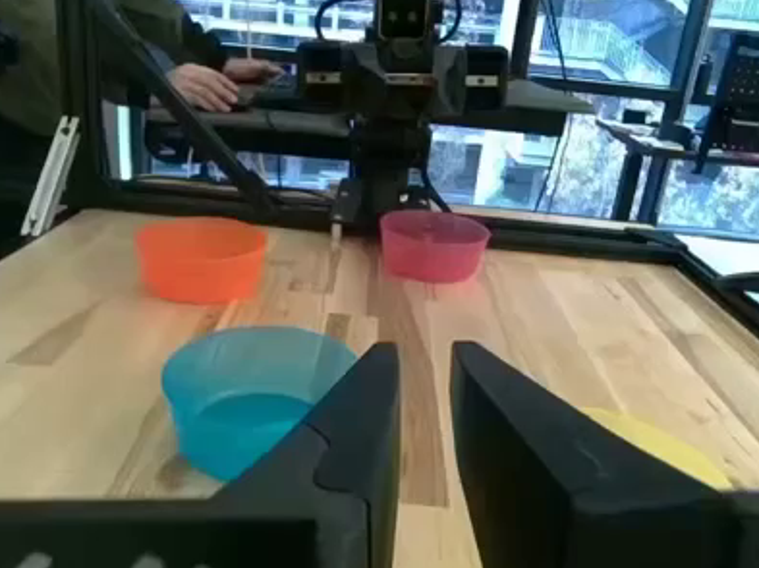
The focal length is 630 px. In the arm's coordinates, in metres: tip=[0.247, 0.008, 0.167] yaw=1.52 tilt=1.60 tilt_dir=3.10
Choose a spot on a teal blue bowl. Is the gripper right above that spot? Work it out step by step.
Teal blue bowl: at (248, 375)
Going straight down, the gripper lands: below the picture
Error right in the picture ≈ -0.075 m
Error up in the picture ≈ 0.266 m
Picture right, in the arm's axes = (cos(yaw), sin(yaw)) = (cos(1.52), sin(1.52)) = (0.051, 0.999)
Picture up, in the arm's axes = (-sin(yaw), cos(yaw)) = (-0.999, 0.051)
Move = error right * picture right + error up * picture up = -0.075 * (0.051, 0.999) + 0.266 * (-0.999, 0.051) = (-0.270, -0.061) m
Target = tip + move = (0.247, 0.008) + (-0.270, -0.061) = (-0.023, -0.053) m
Distance to move = sqrt((-0.270)^2 + (-0.061)^2) = 0.277 m
Lined up (within 0.02 m)? 0.277 >= 0.02, so no
